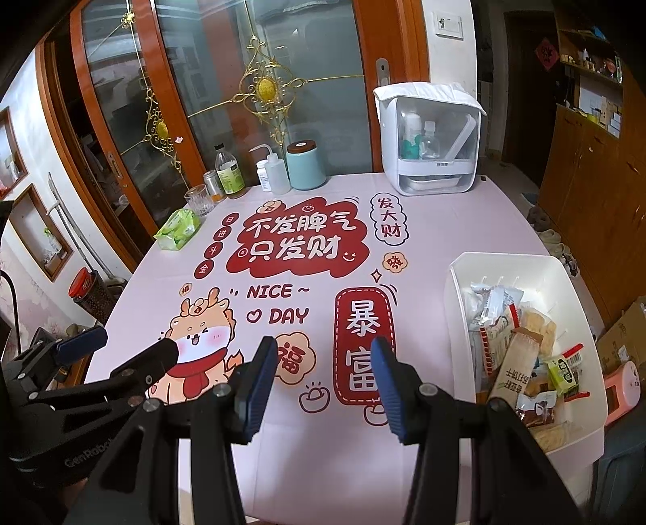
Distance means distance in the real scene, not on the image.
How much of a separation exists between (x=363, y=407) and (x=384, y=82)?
785mm

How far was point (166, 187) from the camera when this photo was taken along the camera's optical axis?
2.911 feet

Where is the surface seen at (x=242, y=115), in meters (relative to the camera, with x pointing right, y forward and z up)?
(-0.266, 0.647, 0.527)

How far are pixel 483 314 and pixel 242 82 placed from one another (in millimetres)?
848

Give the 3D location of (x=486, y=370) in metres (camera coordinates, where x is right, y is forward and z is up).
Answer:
(0.204, 0.246, -0.116)

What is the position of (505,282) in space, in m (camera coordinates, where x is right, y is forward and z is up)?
(0.335, 0.367, -0.010)

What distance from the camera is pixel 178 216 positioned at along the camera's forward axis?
25.65 inches

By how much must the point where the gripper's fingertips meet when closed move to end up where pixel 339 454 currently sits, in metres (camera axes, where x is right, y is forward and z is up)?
(0.020, 0.135, -0.196)

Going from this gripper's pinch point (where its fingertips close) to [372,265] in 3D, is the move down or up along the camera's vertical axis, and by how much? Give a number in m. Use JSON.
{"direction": "up", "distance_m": 0.060}

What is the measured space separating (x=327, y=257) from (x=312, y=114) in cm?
49.1

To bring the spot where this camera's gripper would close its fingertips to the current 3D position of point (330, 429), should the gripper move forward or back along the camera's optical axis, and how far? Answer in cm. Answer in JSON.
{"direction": "forward", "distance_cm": 16.1}

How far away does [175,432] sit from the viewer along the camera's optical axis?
6.0 cm

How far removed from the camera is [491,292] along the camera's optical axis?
287 millimetres

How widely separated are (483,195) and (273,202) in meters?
0.63

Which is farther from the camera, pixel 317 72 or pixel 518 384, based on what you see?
pixel 317 72

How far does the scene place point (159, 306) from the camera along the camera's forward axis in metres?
0.49

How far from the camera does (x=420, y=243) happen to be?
49.9 cm

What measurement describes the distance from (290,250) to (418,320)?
308 mm

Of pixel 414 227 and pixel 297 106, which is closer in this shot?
pixel 414 227

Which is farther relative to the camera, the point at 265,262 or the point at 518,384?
the point at 265,262

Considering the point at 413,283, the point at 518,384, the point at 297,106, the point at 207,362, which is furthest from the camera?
the point at 297,106

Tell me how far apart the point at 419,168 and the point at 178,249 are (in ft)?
2.27

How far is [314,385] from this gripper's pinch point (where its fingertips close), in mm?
242

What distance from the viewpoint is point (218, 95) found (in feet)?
1.92

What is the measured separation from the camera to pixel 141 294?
1.755 ft

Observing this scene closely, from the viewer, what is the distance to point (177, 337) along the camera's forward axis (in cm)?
42.8

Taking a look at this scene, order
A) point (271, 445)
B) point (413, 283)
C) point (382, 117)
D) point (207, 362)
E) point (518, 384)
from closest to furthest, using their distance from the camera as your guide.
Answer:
point (518, 384), point (271, 445), point (207, 362), point (413, 283), point (382, 117)
